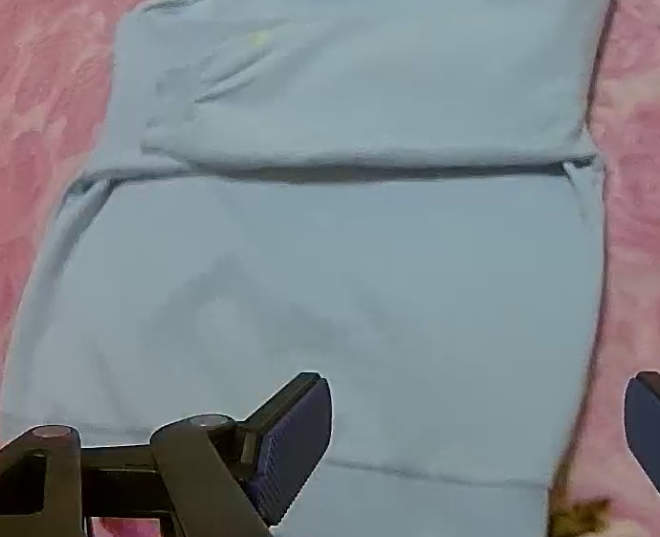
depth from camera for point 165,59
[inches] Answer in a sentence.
Looking through the camera, point 165,59 is about 26.4 in away.
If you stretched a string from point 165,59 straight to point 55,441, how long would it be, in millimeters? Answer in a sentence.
Point 55,441 lies at a distance from point 165,59 of about 633 mm.
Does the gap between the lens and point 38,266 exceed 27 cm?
Yes
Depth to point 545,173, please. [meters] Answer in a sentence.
The z-distance from the camera to point 545,173 is 0.475 m.
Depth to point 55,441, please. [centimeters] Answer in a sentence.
The range from the camera to point 55,441 is 9.2 cm.
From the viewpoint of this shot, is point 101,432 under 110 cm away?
Yes
